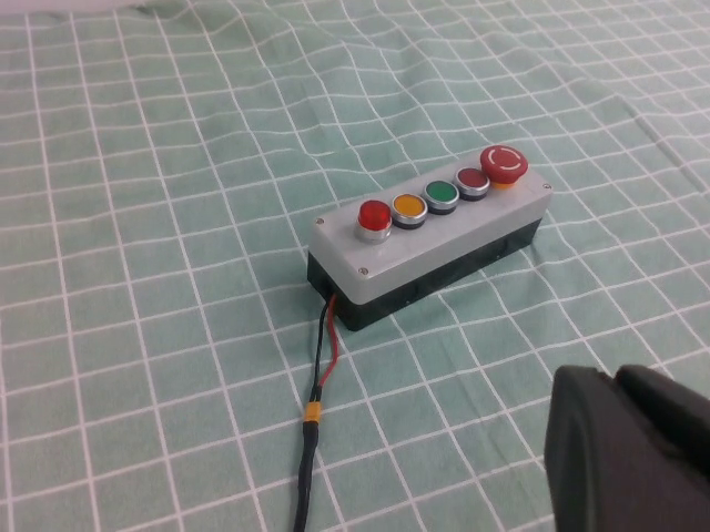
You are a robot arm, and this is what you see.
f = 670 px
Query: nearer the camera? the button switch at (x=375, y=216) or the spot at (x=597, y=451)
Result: spot at (x=597, y=451)
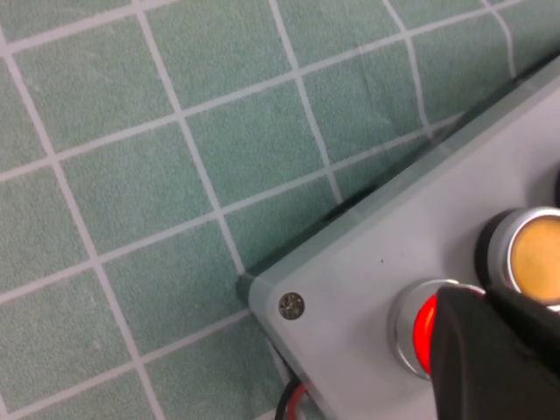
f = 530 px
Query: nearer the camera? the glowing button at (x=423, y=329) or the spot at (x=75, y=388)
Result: glowing button at (x=423, y=329)
